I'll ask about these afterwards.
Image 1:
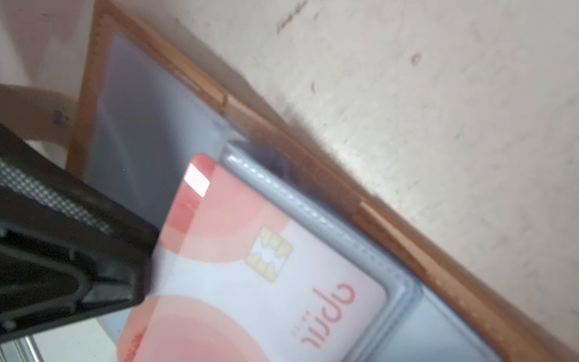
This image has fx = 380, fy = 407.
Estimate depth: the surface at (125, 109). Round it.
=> 12 cm
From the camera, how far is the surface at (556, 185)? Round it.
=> 6 cm
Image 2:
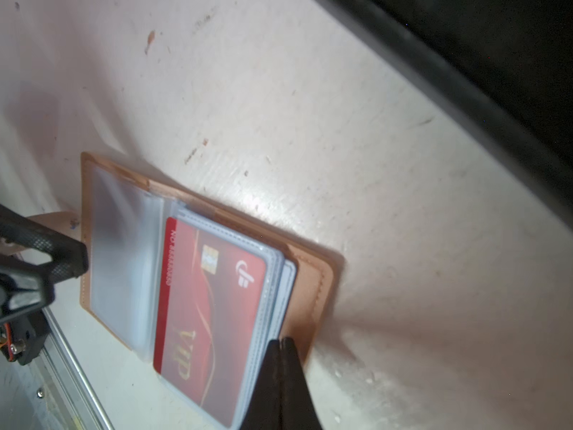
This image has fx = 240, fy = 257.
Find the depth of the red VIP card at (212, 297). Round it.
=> 11 cm
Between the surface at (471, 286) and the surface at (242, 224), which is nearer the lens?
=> the surface at (471, 286)
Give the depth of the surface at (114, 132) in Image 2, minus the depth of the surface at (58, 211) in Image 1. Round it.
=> 4 cm
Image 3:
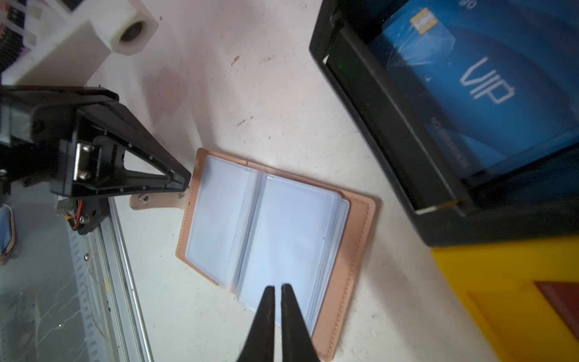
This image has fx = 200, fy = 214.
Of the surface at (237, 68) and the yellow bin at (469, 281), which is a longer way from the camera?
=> the surface at (237, 68)
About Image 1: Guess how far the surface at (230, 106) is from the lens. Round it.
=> 10 cm
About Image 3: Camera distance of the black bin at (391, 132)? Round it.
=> 9 cm
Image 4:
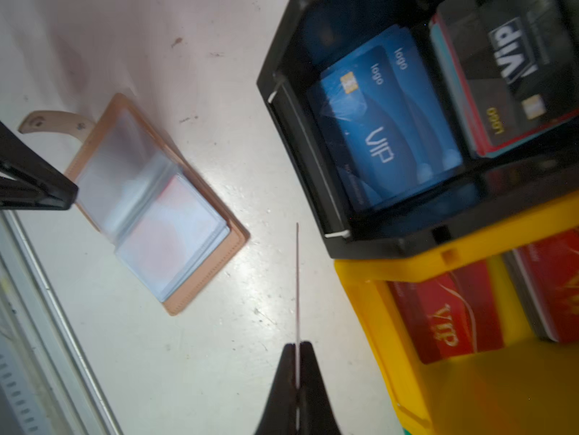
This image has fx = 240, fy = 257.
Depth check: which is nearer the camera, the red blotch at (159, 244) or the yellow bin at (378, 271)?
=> the yellow bin
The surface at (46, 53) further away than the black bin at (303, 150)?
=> yes
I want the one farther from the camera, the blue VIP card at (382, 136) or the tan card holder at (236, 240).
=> the tan card holder
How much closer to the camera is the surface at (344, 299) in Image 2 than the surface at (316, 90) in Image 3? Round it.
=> 6 cm
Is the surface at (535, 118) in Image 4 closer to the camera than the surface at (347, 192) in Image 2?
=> no
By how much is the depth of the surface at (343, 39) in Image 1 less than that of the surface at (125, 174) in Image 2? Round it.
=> 5 cm
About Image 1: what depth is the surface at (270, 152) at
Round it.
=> 10 cm
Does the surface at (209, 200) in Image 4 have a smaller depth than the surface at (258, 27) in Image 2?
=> no
